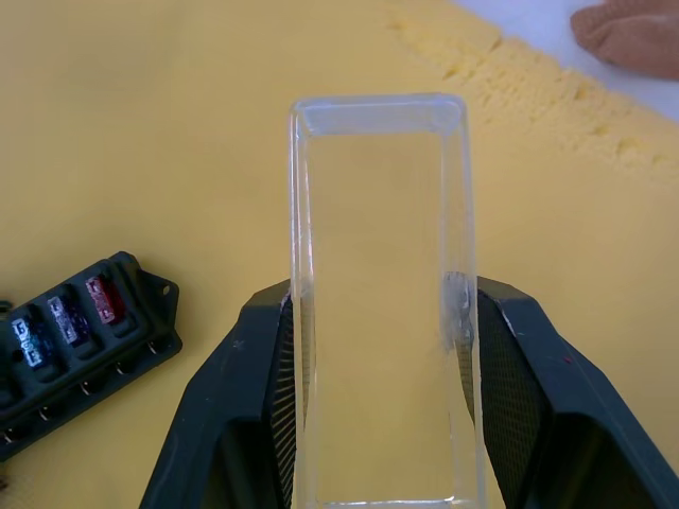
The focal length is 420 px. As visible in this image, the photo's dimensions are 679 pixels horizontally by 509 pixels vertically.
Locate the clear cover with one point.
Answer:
(377, 286)

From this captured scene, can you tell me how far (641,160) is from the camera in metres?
0.215

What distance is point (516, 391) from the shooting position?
66 millimetres

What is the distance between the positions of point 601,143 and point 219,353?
23.1 centimetres

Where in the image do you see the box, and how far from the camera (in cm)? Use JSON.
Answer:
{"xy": [75, 339], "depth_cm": 15.3}

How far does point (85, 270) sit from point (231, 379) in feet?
0.446

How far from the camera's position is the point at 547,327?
0.227 feet

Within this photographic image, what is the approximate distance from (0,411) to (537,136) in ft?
0.868

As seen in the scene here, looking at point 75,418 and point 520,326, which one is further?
point 75,418

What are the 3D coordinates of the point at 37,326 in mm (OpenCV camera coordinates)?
(-114, 28, 155)

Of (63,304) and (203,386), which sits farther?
(63,304)

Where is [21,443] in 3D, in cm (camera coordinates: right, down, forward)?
(-12.0, 7.2, 15.4)

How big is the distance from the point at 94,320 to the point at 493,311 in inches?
5.88

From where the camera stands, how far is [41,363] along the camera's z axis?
150 mm

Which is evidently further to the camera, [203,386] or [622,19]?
[622,19]

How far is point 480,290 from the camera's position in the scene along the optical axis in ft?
0.266

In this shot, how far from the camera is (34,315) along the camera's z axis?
0.156 m

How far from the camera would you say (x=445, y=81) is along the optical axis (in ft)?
0.749

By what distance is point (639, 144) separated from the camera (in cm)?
21.8
